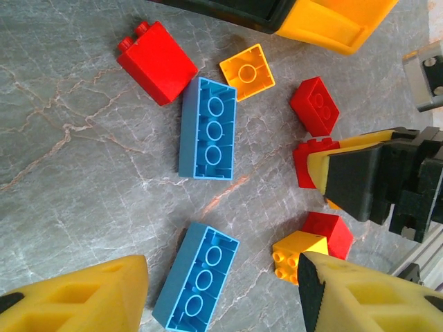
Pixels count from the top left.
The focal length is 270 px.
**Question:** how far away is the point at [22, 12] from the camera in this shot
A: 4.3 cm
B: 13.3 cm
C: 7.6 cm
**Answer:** B

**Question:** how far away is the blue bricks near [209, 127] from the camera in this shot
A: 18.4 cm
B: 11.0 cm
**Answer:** A

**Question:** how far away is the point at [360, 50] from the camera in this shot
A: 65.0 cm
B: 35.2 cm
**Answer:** B

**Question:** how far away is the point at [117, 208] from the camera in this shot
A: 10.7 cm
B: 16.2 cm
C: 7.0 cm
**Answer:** B

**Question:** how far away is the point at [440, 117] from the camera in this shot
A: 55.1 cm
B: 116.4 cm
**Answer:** A

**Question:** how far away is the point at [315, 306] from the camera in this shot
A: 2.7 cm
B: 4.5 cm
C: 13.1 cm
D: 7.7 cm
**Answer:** D

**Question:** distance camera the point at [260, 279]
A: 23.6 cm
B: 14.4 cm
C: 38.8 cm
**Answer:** A

